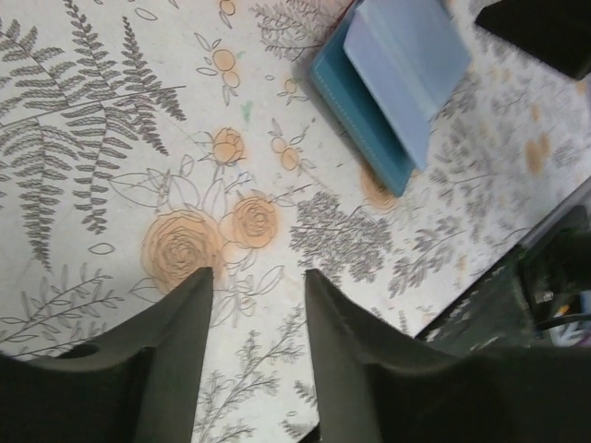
- If you measured from the camera, how much farther would the spot at pixel (505, 153) be than the spot at pixel (587, 57)? Answer in a sentence.
- Along the viewing axis, the spot at pixel (505, 153) lies beyond the spot at pixel (587, 57) by 15.9 centimetres.
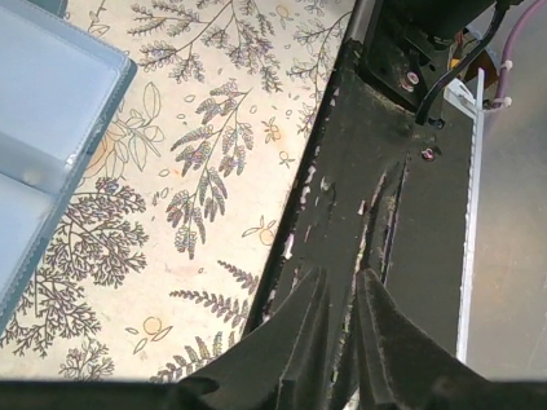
- If you measured from the camera, how much farther would the spot at pixel (122, 104) be than the spot at pixel (286, 391)? Answer in a sentence.
- Along the viewing axis, the spot at pixel (122, 104) lies beyond the spot at pixel (286, 391) by 20.0 centimetres.
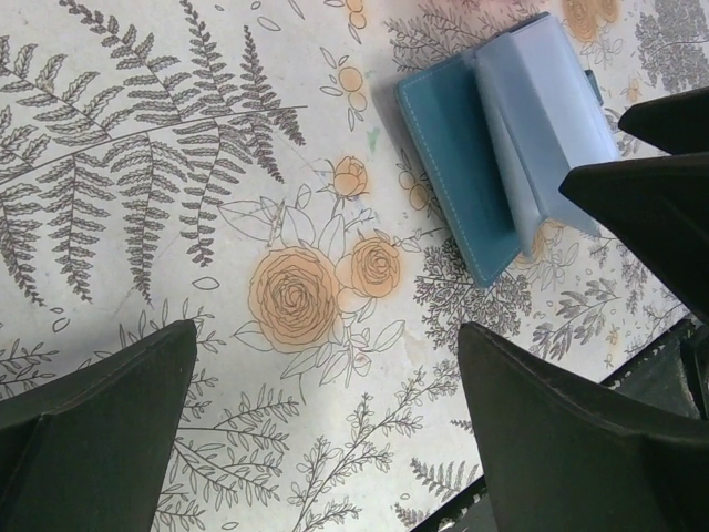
- If you measured from the camera, how much farther would the spot at pixel (424, 268) be than the spot at pixel (162, 366)? Answer in a sentence.
- Along the viewing axis, the spot at pixel (424, 268) lies beyond the spot at pixel (162, 366) by 10.5 centimetres.
